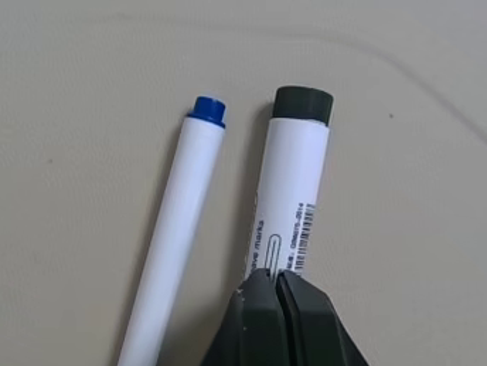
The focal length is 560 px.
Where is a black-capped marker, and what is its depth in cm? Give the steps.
Location: (290, 193)
Edge pixels: (273, 272), (306, 88)
Span in pixels = √((306 - 273)² + (272 - 88)²) = 187 px
Physical span ≈ 4.4 cm
Distance from the camera = focal length · physical span / span in pixels = 560 · 4.4 / 187 = 13.2 cm
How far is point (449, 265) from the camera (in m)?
0.15
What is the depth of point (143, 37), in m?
0.13
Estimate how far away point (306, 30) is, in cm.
13.8
